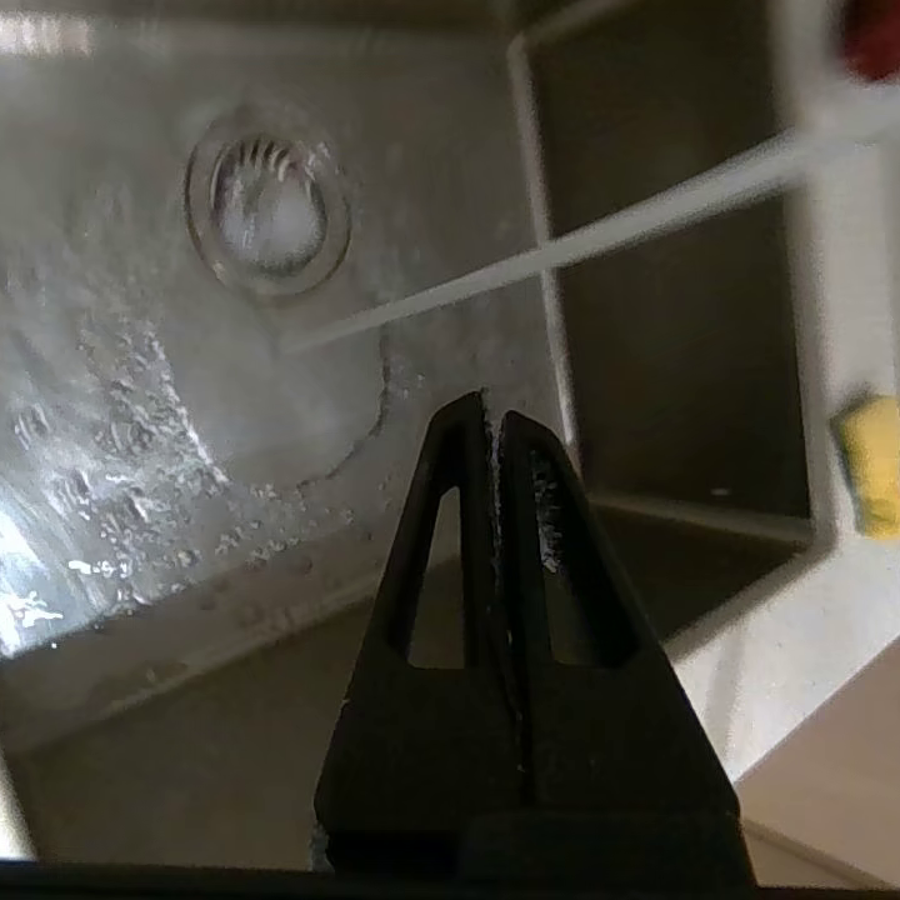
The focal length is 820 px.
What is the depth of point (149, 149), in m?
0.503
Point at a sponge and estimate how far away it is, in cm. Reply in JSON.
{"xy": [874, 420], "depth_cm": 55.0}
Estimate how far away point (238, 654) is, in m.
0.540
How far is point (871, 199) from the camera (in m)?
0.558
